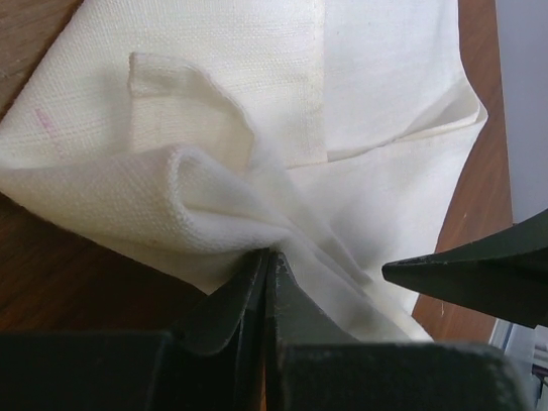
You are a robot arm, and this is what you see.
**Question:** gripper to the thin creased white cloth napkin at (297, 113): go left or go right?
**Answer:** right

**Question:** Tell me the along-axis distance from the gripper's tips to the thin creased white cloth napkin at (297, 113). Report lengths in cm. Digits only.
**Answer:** 5.2

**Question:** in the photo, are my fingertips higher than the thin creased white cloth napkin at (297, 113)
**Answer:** no

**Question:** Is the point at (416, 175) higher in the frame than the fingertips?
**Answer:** yes

